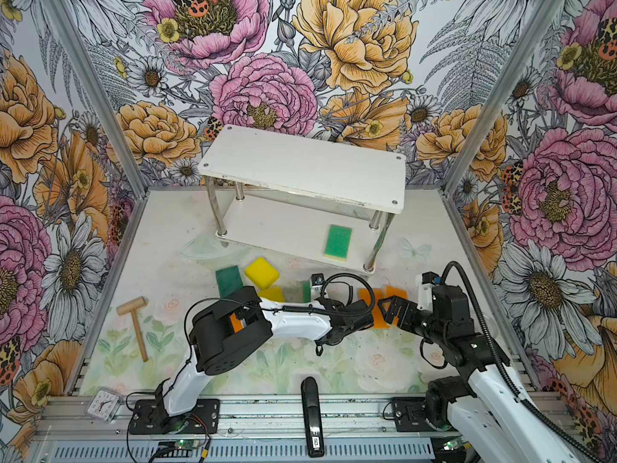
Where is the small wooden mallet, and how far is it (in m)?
(124, 307), 0.910 m
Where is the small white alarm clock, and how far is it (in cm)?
(104, 404), 75.4 cm
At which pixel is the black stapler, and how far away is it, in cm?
(309, 387), 76.4 cm
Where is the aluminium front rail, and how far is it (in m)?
(161, 431), 0.662 m
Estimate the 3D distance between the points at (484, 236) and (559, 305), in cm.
32.9
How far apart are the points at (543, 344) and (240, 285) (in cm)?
81.5
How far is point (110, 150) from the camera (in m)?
1.081
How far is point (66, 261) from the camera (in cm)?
84.7
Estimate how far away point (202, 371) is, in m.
0.513
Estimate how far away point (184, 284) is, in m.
0.980
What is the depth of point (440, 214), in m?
1.193
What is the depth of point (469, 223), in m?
1.164
